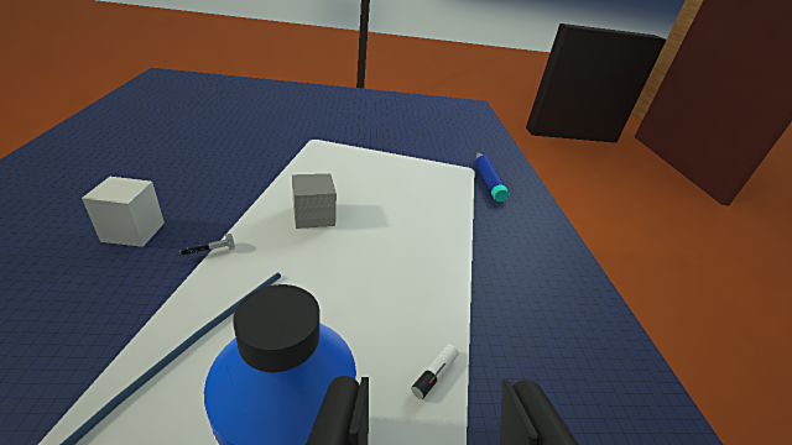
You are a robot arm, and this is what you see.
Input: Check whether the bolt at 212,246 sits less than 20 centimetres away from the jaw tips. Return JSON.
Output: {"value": false}
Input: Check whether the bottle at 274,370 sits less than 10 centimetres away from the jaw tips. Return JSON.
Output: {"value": true}
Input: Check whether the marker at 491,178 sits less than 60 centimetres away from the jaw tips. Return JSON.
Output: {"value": true}
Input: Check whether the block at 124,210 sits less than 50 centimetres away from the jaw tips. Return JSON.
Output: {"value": true}
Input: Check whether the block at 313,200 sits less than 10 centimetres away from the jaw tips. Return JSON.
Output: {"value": false}
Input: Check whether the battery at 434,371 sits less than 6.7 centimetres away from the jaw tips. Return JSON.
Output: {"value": false}
